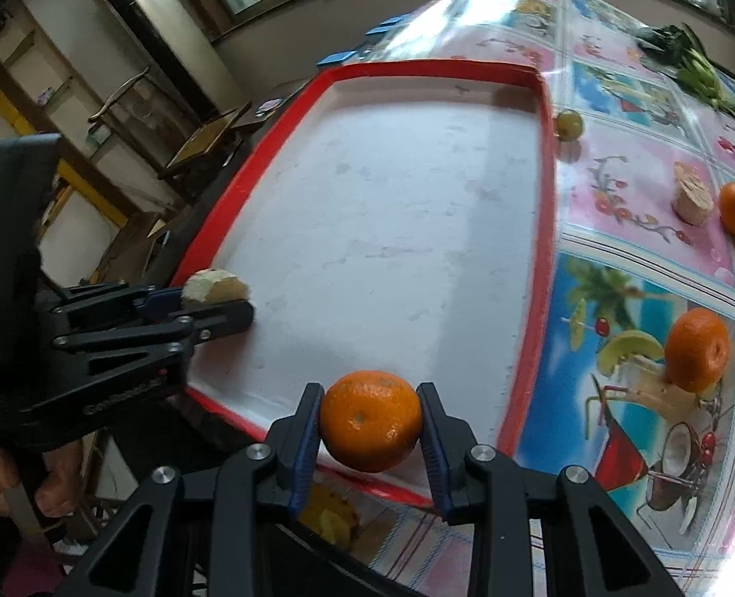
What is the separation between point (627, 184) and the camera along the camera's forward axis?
5.72 inches

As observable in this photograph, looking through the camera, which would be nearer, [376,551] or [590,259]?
[376,551]

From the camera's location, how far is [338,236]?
7.44 inches

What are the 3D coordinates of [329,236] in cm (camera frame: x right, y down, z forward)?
(-2.3, -3.8, 19.1)

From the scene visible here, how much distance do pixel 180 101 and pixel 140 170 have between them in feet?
1.522

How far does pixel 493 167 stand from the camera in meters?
0.180

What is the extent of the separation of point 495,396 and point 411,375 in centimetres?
3.8

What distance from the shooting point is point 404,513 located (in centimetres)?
11.1

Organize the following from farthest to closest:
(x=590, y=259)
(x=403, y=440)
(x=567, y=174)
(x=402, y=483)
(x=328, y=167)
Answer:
(x=328, y=167) → (x=567, y=174) → (x=590, y=259) → (x=402, y=483) → (x=403, y=440)

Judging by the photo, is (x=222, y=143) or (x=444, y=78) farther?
(x=222, y=143)

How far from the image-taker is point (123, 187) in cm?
141.1

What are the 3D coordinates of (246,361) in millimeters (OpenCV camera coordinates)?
(-69, 35, 169)

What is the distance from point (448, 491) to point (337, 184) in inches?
7.78

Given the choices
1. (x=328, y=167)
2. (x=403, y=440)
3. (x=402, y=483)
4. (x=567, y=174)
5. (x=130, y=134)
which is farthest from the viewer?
(x=130, y=134)

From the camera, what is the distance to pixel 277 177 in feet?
0.793

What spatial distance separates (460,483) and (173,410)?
0.188 metres

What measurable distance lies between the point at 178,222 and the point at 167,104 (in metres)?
0.937

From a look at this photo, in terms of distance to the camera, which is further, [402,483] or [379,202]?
[379,202]

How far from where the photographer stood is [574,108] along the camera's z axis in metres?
0.191

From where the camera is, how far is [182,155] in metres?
1.233

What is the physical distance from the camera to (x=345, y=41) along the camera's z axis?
1.140 metres

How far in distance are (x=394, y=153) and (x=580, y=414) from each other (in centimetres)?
19.8

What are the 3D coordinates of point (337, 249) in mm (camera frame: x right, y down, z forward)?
(-17, -28, 184)
